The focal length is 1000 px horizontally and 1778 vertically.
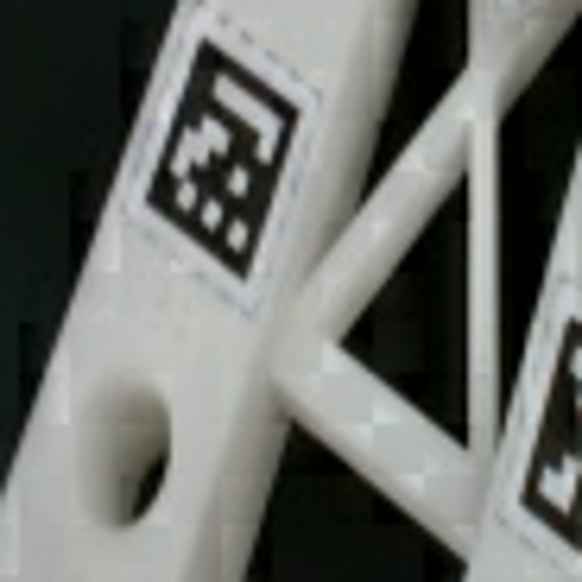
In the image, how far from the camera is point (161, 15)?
21.5 cm

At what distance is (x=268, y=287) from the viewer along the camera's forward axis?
169 mm

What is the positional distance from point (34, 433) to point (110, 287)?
0.018 m

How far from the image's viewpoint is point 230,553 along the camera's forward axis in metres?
0.179

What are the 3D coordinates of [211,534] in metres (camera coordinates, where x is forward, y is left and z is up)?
(0.168, 0.013, -0.023)

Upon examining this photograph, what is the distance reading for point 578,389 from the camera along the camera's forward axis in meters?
0.156

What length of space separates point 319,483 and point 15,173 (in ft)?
0.240

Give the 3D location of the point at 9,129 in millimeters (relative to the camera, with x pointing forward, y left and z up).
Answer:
(215, 57, 18)

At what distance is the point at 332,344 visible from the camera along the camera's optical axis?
17.4 centimetres

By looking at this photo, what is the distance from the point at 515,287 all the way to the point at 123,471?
0.245 ft

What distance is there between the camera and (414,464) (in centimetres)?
16.7

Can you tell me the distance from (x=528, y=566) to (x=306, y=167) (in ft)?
0.175

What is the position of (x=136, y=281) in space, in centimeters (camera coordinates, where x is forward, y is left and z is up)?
(17.3, 2.6, 0.1)

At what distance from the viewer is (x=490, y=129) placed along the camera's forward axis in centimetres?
17.7

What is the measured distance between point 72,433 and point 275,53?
0.161ft

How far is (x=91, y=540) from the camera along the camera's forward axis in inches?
6.49

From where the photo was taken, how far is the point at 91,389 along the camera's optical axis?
17.0 centimetres

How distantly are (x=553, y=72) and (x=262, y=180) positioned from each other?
62mm
